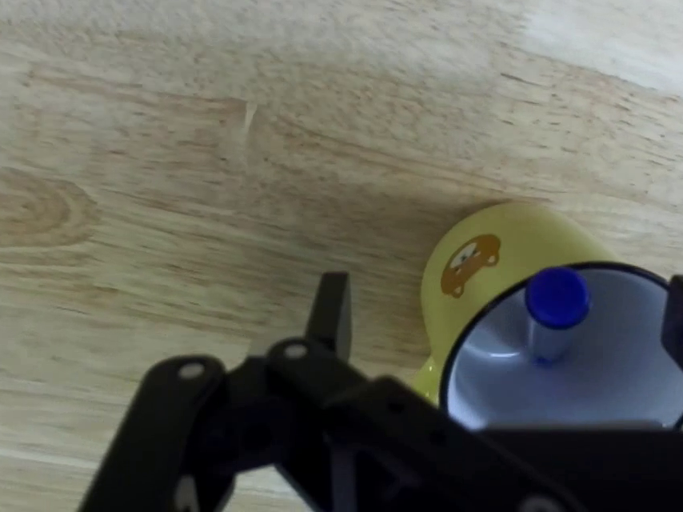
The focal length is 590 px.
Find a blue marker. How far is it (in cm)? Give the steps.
Location: (559, 299)
Opposite edges: (530, 316), (586, 313)
Apparent size = √((586 - 530)² + (316 - 313)²) = 56 px
Actual size ≈ 1.7 cm
Distance = focal length · actual size / apparent size = 590 · 1.7 / 56 = 17.9 cm
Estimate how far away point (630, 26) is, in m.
0.25
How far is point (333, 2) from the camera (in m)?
0.23
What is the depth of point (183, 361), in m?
0.11
